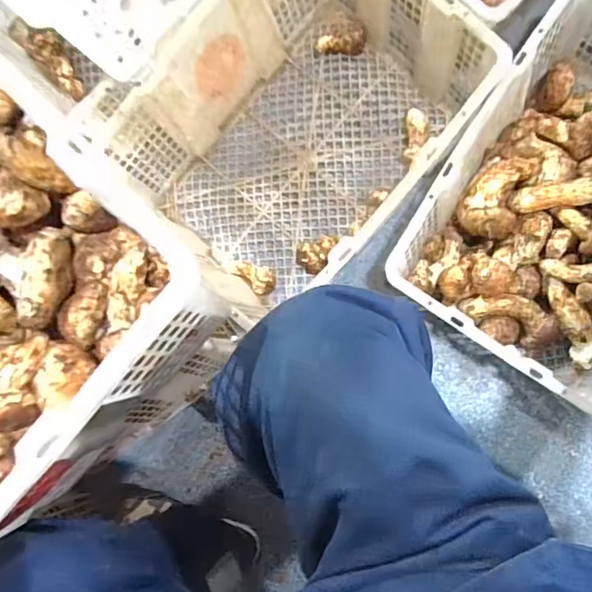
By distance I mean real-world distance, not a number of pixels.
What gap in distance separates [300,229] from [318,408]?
0.513 meters

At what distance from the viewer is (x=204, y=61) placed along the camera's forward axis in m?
0.787

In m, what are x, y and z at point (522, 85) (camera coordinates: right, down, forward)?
(0.298, -0.267, 0.701)

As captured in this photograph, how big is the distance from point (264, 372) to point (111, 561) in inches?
9.82

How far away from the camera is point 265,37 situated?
0.828 meters

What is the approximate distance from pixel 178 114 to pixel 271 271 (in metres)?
0.244

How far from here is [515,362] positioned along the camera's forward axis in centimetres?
62.1

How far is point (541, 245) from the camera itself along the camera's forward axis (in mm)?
709

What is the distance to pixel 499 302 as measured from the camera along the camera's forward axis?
693 millimetres

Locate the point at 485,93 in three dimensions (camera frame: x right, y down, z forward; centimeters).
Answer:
(23.1, -23.6, 65.0)

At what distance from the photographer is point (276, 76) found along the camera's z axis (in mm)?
885

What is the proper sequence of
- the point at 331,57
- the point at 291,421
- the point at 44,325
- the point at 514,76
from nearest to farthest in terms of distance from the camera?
the point at 291,421 < the point at 44,325 < the point at 514,76 < the point at 331,57

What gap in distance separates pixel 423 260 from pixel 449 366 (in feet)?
0.559

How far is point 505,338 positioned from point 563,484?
0.819 ft

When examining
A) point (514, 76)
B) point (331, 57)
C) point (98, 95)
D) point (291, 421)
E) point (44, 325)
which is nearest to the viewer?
point (291, 421)

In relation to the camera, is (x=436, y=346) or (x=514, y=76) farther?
(x=436, y=346)

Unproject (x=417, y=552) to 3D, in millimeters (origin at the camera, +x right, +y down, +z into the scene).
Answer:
(81, 171, 314)

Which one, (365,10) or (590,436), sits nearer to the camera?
(590,436)

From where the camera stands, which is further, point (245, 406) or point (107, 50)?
point (107, 50)

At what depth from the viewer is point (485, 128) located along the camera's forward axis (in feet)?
2.240

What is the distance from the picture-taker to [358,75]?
0.848m

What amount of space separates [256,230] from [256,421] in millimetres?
498

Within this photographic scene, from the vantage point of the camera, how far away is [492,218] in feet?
2.182
